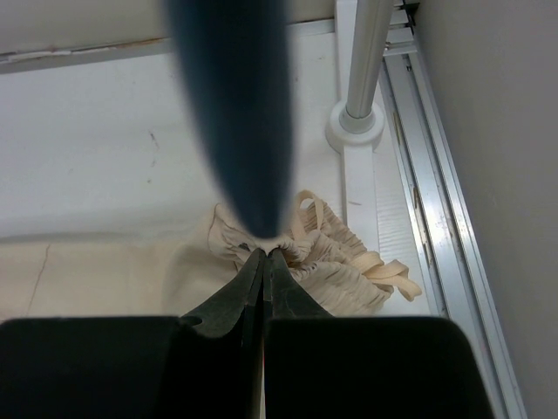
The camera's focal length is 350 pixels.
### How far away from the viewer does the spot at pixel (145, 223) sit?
About 14.0 in from the camera.

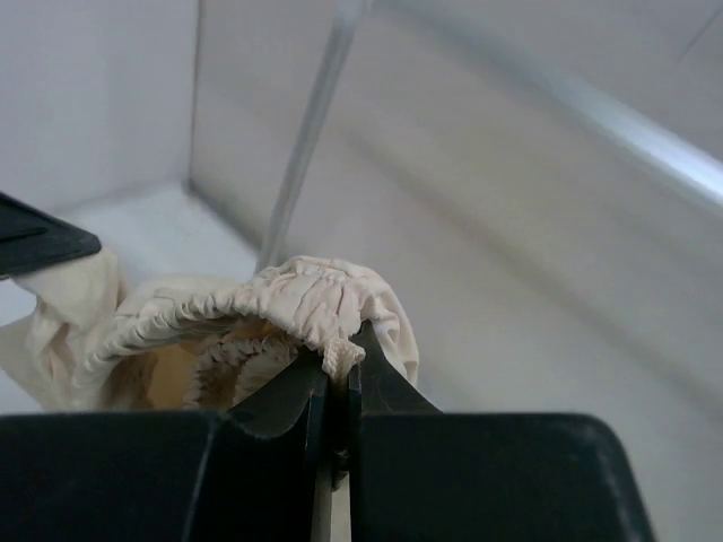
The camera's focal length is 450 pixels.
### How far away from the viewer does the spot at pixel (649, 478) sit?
About 23.4 in from the camera.

